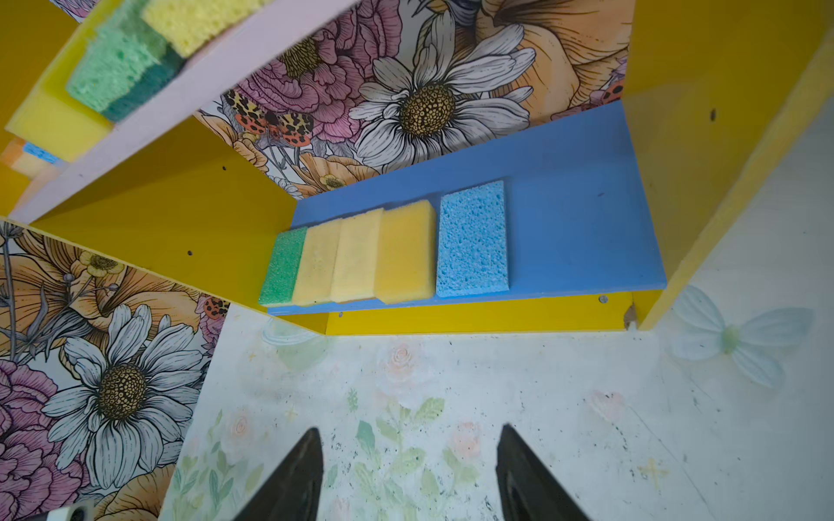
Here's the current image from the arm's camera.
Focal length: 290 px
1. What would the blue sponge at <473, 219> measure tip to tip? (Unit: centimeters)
My estimate is 12.0 cm.
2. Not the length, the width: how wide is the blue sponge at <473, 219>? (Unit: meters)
I'd say 0.073 m.
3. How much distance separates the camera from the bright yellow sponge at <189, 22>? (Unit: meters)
0.105 m from the camera.
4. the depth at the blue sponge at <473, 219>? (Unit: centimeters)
The camera is 32.5 cm from the blue sponge at <473, 219>.
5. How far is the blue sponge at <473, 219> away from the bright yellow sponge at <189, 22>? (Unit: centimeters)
Close to 26.8 cm.
